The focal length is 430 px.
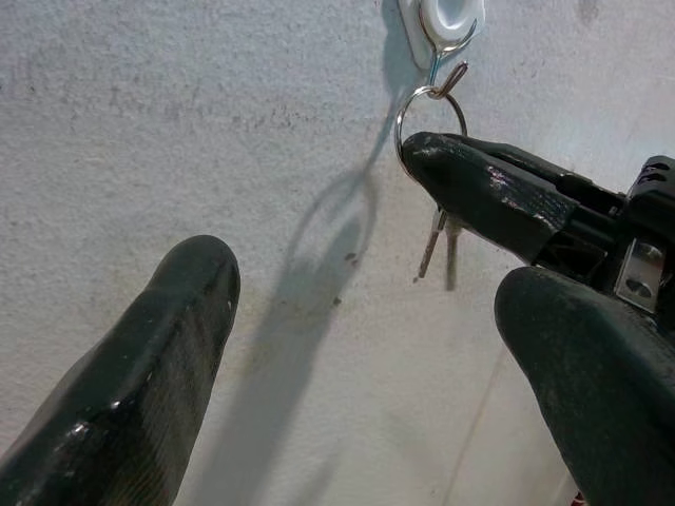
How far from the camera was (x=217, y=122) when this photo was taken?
15.4cm

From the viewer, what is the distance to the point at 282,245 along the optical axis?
193mm

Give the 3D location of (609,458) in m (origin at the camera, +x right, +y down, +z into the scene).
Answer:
(0.042, 0.032, 0.067)

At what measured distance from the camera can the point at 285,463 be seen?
10.15 inches

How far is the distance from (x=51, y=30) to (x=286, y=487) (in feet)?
0.857

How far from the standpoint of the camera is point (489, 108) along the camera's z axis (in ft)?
0.743

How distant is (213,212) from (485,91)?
5.90 inches

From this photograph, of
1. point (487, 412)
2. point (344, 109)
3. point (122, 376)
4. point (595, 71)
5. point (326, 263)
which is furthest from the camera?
point (487, 412)

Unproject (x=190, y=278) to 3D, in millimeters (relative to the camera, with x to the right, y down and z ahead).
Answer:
(-28, 5, 81)

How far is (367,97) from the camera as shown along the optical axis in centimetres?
18.4

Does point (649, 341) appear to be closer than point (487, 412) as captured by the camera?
Yes

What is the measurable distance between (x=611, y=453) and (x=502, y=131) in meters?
0.206

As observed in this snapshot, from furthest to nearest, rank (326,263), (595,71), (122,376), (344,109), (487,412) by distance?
(487,412)
(595,71)
(326,263)
(344,109)
(122,376)

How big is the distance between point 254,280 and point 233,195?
4.3 cm

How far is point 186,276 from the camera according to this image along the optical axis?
8.2cm

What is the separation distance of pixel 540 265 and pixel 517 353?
5.6 centimetres

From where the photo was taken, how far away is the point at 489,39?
0.205 m

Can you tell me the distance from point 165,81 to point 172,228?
5.1 cm

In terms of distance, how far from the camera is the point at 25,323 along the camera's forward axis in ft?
0.482

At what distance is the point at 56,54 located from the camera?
0.396 ft

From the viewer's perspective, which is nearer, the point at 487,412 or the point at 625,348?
the point at 625,348

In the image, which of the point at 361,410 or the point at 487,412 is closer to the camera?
the point at 361,410

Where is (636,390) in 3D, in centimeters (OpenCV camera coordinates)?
(4.3, 2.0, 6.2)
